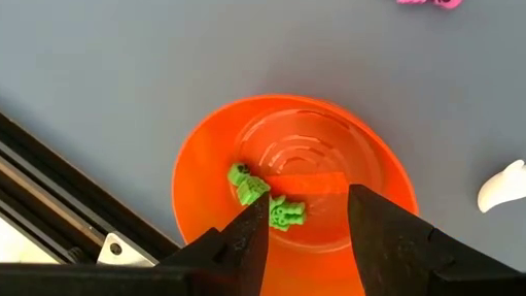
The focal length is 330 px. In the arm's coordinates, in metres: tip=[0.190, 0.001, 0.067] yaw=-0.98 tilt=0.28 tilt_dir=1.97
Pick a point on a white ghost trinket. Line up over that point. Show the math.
White ghost trinket: pixel (515, 185)
Where the gripper would land: (327, 138)
Gap right in the image: about 0.089 m
Gap up in the image: about -0.013 m
Image right, in the arm's axes = (cos(yaw), sin(yaw)) = (cos(-0.98), sin(-0.98)) = (0.557, -0.830)
Image up, in the arm's axes = (-sin(yaw), cos(yaw)) = (0.830, 0.557)
Move = gap right * image right + gap up * image up = 0.089 * (0.557, -0.830) + (-0.013) * (0.830, 0.557) = (0.039, -0.081) m
Target = tip + move = (0.190, 0.001) + (0.039, -0.081) = (0.229, -0.080) m
Distance to move = sqrt(0.039^2 + (-0.081)^2) = 0.090 m
Lined up already (within 0.02 m)? 0.090 >= 0.02, so no
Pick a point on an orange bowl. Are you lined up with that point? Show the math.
Orange bowl: pixel (306, 145)
Where the gripper would land: (327, 138)
Gap right in the image: about -0.012 m
Gap up in the image: about -0.005 m
Image right, in the arm's axes = (cos(yaw), sin(yaw)) = (cos(-0.98), sin(-0.98)) = (0.557, -0.830)
Image up, in the arm's axes = (-sin(yaw), cos(yaw)) = (0.830, 0.557)
Move = gap right * image right + gap up * image up = -0.012 * (0.557, -0.830) + (-0.005) * (0.830, 0.557) = (-0.011, 0.007) m
Target = tip + move = (0.190, 0.001) + (-0.011, 0.007) = (0.179, 0.008) m
Distance to move = sqrt((-0.011)^2 + 0.007^2) = 0.013 m
Lined up (within 0.02 m)? 0.013 < 0.02, so yes
